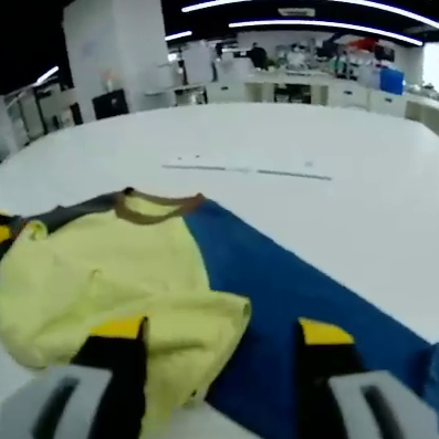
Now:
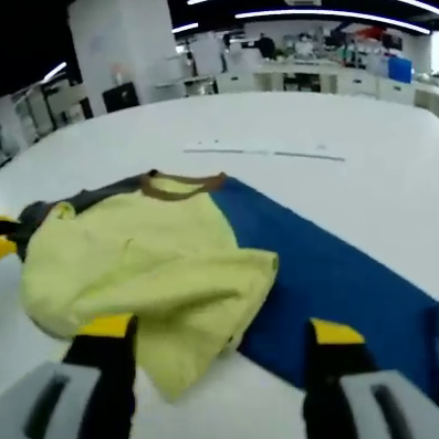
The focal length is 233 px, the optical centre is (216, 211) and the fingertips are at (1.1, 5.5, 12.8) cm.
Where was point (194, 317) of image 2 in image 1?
[157, 367]
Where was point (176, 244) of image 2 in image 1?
[145, 279]
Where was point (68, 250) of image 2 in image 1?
[37, 275]
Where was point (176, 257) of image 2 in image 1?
[143, 294]
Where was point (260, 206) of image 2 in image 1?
[237, 234]
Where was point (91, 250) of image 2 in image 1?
[58, 278]
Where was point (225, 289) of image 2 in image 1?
[191, 337]
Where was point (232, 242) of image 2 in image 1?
[204, 280]
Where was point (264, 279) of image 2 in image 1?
[234, 328]
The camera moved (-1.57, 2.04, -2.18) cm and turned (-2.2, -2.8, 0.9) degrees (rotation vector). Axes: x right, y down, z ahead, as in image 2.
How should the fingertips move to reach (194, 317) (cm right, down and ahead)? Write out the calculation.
Same point in image 1: (157, 367)
Lens distortion: too large to triangulate
Depth by eye: about 15.4 cm
Right of the camera: about -1.6 cm
Down from the camera: about 7.6 cm
From the fingertips = (right, down, depth) - fingertips = (-1.6, 7.6, 15.4) - (1.1, 5.5, 12.8) = (-2.7, 2.1, 2.6) cm
If I closed now, would that point be between the fingertips? no
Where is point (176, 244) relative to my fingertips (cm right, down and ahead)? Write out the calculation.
Same point in image 1: (145, 279)
Lens distortion: too large to triangulate
Depth by eye: about 22.6 cm
Right of the camera: about -4.0 cm
Down from the camera: about 3.3 cm
From the fingertips = (right, down, depth) - fingertips = (-4.0, 3.3, 22.6) - (1.1, 5.5, 12.8) = (-5.1, -2.2, 9.8) cm
If I closed now, would that point be between the fingertips? no
